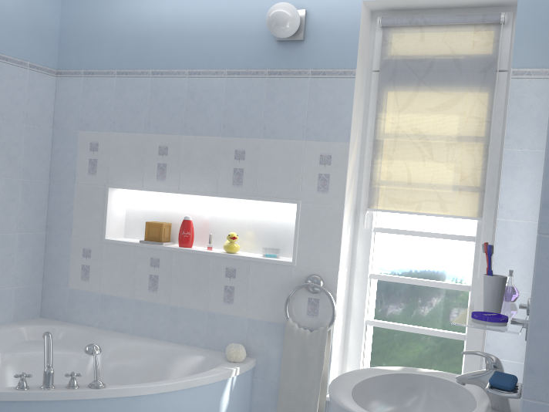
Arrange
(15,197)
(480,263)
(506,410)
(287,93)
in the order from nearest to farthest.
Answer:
(506,410), (480,263), (287,93), (15,197)

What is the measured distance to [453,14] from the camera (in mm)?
3580

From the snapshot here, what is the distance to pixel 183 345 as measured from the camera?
3953mm

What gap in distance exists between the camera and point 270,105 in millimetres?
3771

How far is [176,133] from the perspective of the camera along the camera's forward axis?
400 centimetres

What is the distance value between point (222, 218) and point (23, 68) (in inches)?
59.1

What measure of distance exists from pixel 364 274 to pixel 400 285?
20cm

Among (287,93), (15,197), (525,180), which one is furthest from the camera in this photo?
(15,197)

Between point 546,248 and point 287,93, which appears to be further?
point 287,93

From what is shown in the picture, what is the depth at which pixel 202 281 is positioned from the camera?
3.92 m

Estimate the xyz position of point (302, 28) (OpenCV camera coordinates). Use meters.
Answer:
(0.15, -0.95, 3.68)

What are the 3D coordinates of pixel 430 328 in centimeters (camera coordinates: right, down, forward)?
(82, 64, 362)

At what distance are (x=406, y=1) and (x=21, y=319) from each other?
2944 mm

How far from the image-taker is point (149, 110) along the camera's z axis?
4.08 m

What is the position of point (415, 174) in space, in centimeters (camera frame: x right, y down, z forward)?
(74, -16, 363)

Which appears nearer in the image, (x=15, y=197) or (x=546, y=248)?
(x=546, y=248)

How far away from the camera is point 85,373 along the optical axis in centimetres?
387

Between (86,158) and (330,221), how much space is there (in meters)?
1.64

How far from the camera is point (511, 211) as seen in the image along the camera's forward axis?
10.8 ft

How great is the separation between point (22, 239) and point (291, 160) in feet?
5.83

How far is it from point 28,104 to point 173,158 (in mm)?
983

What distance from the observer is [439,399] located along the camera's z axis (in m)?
2.13

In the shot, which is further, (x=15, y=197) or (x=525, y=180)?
(x=15, y=197)
